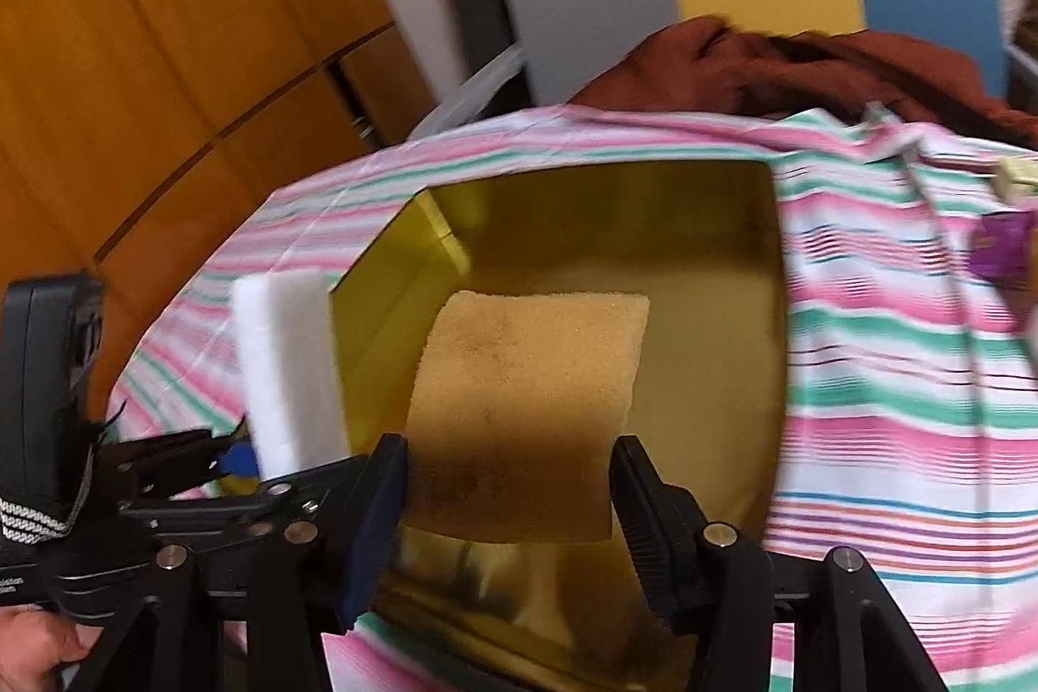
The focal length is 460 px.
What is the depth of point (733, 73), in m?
0.421
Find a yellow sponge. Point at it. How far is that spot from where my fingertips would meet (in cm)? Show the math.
Where the fingertips would meet: at (508, 449), depth ~ 12.9 cm
Yellow sponge: at (530, 412), depth ~ 11.4 cm
Ahead = object depth - fingertip depth = 11.4 - 12.9 = -1.5 cm
Right of the fingertips ~ 0.5 cm
Down from the fingertips ~ -1.4 cm
Straight-line distance = sqrt(ahead**2 + right**2 + down**2) = sqrt((-1.5)**2 + 0.5**2 + (-1.4)**2) = 2.1 cm
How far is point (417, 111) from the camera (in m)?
1.357
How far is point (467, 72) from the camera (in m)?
1.336
